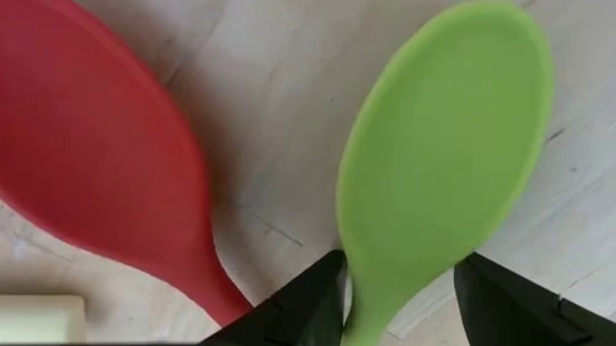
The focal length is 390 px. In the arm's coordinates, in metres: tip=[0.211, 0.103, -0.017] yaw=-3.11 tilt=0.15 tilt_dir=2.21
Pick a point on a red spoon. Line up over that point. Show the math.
Red spoon: at (89, 156)
Going straight down, the gripper lands at: (398, 265)
Error right in the image ≈ -0.070 m
Error up in the image ≈ 0.037 m
Image right, in the arm's axes = (cos(yaw), sin(yaw)) = (cos(-3.11), sin(-3.11)) = (-1.000, -0.032)
Image up, in the arm's axes = (-sin(yaw), cos(yaw)) = (0.032, -1.000)
Move = error right × image right + error up × image up = -0.070 × (-1.000, -0.032) + 0.037 × (0.032, -1.000) = (0.071, -0.035) m
Target = tip + move = (0.211, 0.103) + (0.071, -0.035) = (0.282, 0.068) m
Length of the move = √(0.071² + (-0.035)²) = 0.079 m
Lined up already (within 0.02 m)? 0.079 ≥ 0.02, so no
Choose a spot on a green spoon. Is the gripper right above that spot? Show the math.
Green spoon: at (447, 135)
Going straight down, the gripper lands at: (398, 265)
Error right in the image ≈ 0.006 m
Error up in the image ≈ 0.041 m
Image right, in the arm's axes = (cos(yaw), sin(yaw)) = (cos(-3.11), sin(-3.11)) = (-1.000, -0.032)
Image up, in the arm's axes = (-sin(yaw), cos(yaw)) = (0.032, -1.000)
Move = error right × image right + error up × image up = 0.006 × (-1.000, -0.032) + 0.041 × (0.032, -1.000) = (-0.005, -0.041) m
Target = tip + move = (0.211, 0.103) + (-0.005, -0.041) = (0.206, 0.062) m
Length of the move = √((-0.005)² + (-0.041)²) = 0.041 m
Lined up (within 0.02 m)? 0.041 ≥ 0.02, so no
